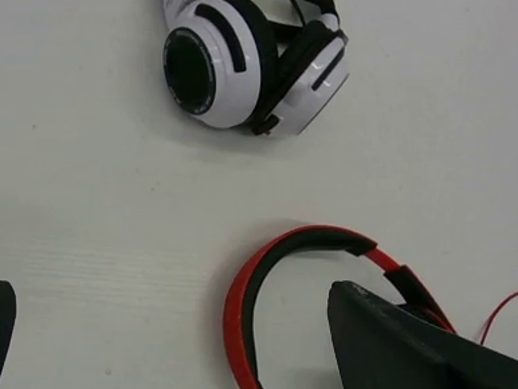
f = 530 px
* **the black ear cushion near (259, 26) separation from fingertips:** 28 cm
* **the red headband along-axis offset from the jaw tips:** 19 cm
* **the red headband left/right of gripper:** Right
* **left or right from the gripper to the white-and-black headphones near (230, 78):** Right
